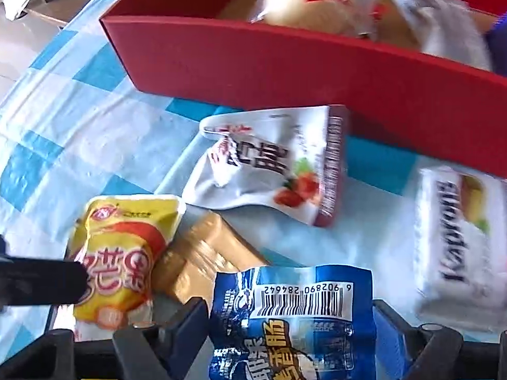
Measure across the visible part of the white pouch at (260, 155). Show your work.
Real size ≈ 7.8 cm
Edge pixels: (208, 147), (346, 169)
Size in pixels = √((346 - 208)² + (169 - 147)²) = 140 px
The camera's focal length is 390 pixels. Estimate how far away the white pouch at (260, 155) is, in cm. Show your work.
Depth = focal length × real size / size in pixels = 390 × 7.8 / 140 = 21.7 cm
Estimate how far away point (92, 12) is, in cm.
32.9
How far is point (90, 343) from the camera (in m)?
0.084
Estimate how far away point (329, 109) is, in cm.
20.2
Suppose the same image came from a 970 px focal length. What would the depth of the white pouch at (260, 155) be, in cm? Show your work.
Depth = focal length × real size / size in pixels = 970 × 7.8 / 140 = 54.0 cm
